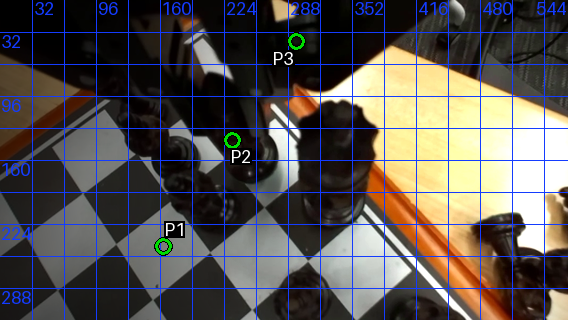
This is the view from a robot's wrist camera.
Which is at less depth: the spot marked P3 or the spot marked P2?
The spot marked P3 is closest.
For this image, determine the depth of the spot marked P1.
About 229 mm from the camera.
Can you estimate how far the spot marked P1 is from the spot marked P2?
It comes to 89 mm.
